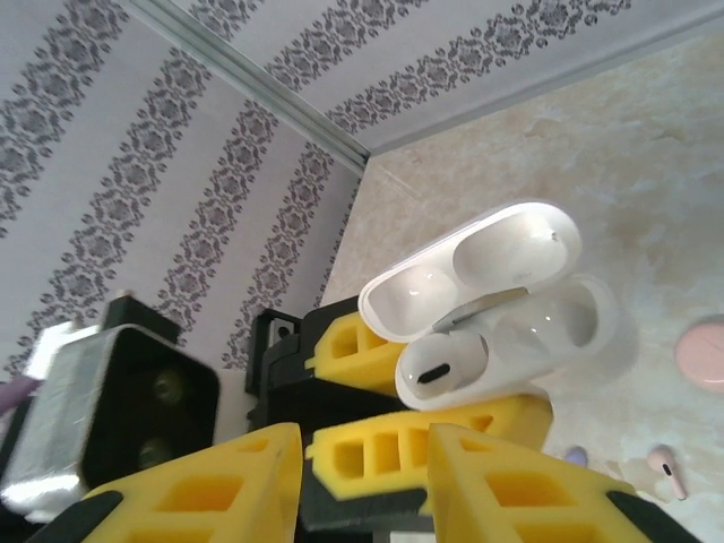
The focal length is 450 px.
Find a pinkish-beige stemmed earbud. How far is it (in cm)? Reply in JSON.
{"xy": [660, 458], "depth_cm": 32.5}
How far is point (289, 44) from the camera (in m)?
0.685
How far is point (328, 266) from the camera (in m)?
0.871
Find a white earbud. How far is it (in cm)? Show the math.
Location: (438, 362)
Edges: (404, 377), (484, 344)
Span in pixels = √((484 - 404)² + (377 - 344)²) = 87 px
True span ≈ 2.3 cm
Depth = focal length × true span / span in pixels = 450 × 2.3 / 87 = 11.9 cm
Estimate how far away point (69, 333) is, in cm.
13.7
